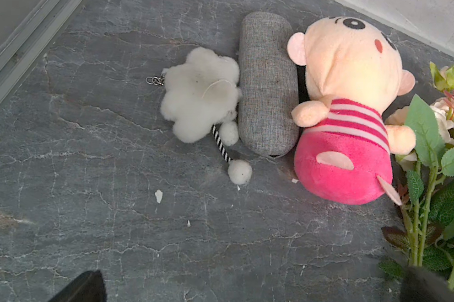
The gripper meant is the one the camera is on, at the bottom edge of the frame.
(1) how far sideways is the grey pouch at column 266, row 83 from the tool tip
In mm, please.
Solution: About 14 mm to the right, I think.
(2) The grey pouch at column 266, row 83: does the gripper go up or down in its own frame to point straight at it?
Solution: To aim directly at the grey pouch at column 266, row 83, the end effector must shift, in its own frame, down.
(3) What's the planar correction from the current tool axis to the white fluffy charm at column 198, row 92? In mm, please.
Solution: Shift 49 mm to the left and 21 mm down.
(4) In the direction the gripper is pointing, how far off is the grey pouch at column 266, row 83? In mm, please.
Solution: Approx. 224 mm.
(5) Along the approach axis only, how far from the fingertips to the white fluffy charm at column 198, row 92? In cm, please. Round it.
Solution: Roughly 20 cm.
